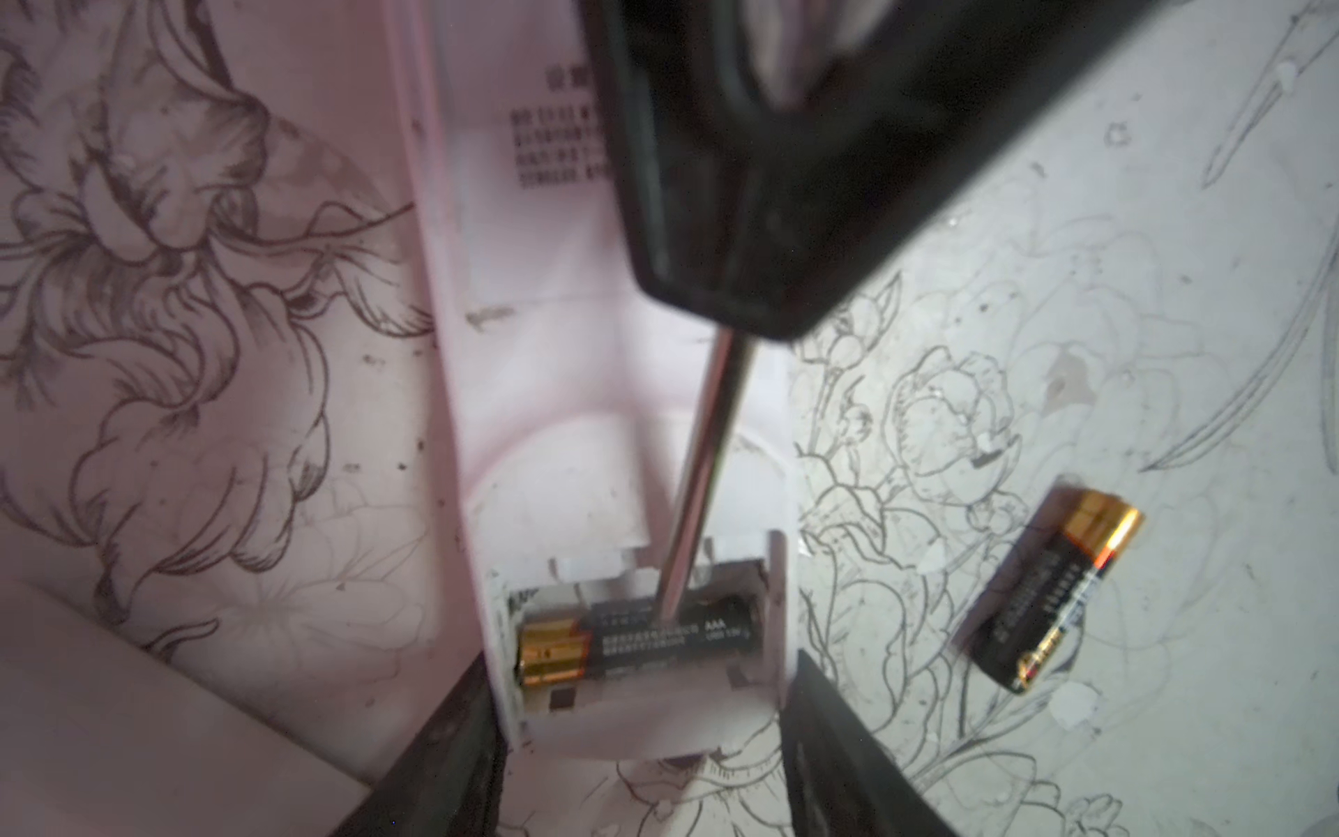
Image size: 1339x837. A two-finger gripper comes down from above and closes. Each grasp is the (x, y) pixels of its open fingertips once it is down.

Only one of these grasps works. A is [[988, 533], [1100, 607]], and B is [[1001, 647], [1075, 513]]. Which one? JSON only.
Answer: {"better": "A", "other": "too_narrow"}

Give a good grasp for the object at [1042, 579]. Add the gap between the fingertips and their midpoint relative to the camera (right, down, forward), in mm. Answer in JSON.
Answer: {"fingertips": [[984, 545], [1089, 616]], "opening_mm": 32, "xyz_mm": [86, 35, 102]}

